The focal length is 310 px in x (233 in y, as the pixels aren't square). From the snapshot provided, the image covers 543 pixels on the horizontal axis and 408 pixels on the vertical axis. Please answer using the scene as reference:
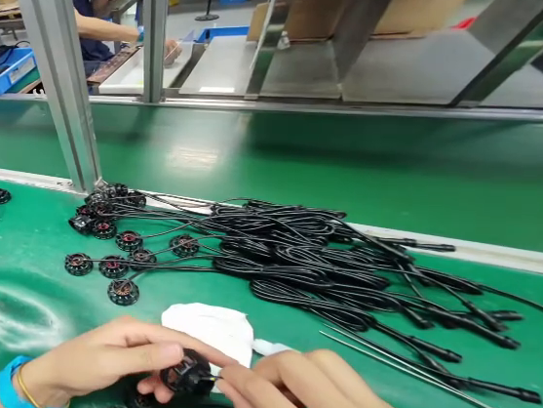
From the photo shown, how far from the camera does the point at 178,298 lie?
0.40 metres

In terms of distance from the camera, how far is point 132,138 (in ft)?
2.29

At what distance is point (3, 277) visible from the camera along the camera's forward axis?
328mm

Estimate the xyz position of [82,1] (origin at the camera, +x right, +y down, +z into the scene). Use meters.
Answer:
(-0.574, -0.995, 0.936)

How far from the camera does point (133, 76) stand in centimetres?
105.4

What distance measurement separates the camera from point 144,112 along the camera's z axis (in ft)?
2.48

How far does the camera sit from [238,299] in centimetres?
42.1

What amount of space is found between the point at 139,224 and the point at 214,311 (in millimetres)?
183

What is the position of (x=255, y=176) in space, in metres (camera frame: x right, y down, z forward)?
(-0.025, -0.084, 0.820)

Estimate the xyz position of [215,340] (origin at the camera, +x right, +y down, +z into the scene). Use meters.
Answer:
(-0.051, 0.193, 0.370)

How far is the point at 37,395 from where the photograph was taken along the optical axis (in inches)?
8.35

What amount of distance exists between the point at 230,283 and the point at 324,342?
0.348 ft

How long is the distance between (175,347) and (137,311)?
0.501ft

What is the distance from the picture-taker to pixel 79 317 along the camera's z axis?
333 millimetres

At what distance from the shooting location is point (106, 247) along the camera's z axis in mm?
418
